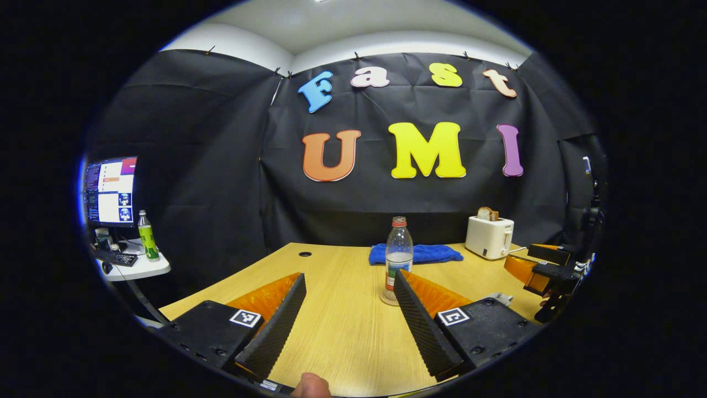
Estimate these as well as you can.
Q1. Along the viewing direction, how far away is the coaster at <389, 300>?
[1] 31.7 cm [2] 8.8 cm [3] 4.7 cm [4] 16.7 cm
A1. 1

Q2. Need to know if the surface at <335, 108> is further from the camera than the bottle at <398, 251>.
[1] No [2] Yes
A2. 2

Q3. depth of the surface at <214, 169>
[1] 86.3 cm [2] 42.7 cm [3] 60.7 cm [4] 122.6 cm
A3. 3

